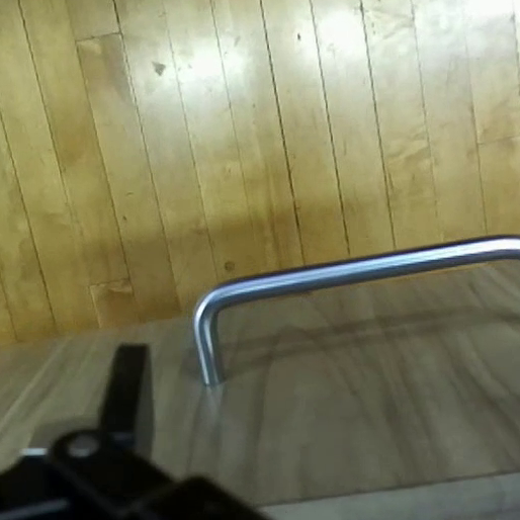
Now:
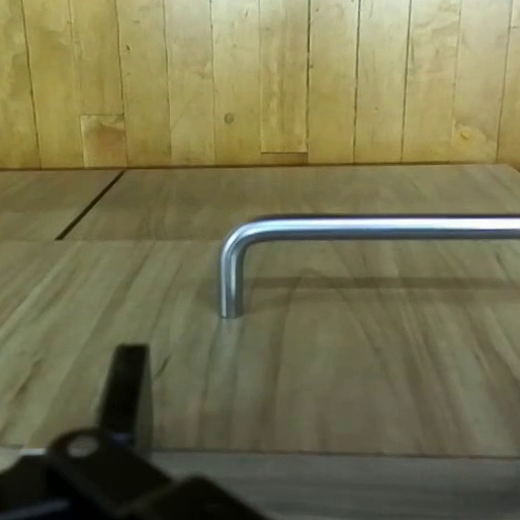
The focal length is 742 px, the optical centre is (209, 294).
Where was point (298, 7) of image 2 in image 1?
[277, 157]
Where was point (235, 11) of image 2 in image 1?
[219, 170]
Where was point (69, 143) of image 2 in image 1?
[82, 312]
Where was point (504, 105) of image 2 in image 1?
[486, 214]
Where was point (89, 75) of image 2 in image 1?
[92, 248]
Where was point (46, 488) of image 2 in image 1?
on the gripper
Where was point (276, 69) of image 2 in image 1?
[266, 215]
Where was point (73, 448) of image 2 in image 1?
on the gripper
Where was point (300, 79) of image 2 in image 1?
[290, 221]
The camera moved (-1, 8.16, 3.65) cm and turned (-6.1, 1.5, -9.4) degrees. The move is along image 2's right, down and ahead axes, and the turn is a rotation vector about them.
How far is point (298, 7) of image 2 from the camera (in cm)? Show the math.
Match in image 1: (277, 157)
Lens distortion: small
With the camera's turn undone = (277, 157) rotated by (6.1, -1.5, 9.4) degrees = (287, 86)
Parallax in y = 86 − 7 = 79 px
Pixels from centre = 86 − 294 = -208 px
Depth = (focal length × move down − pixels from centre × move ahead) ÷ parallax = (742 × 8.16 − (-208) × 3.65) ÷ 79 = (6054.72 − (-759.2)) ÷ 79 = 6813.92 ÷ 79 = 86.3 cm
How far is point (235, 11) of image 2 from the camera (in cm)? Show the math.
Match in image 1: (219, 170)
Lens distortion: small
With the camera's turn undone = (219, 170) rotated by (6.1, -1.5, 9.4) degrees = (227, 89)
Parallax in y = 89 − 11 = 78 px
Pixels from centre = 89 − 294 = -205 px
Depth = (focal length × move down − pixels from centre × move ahead) ÷ parallax = (742 × 8.16 − (-205) × 3.65) ÷ 78 = (6054.72 − (-748.25)) ÷ 78 = 6802.97 ÷ 78 = 87.2 cm
